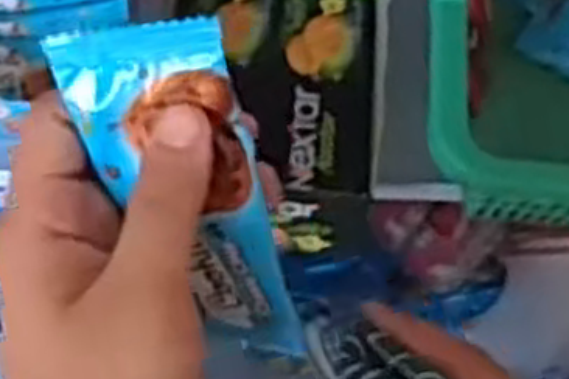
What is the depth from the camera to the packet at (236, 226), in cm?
35.7
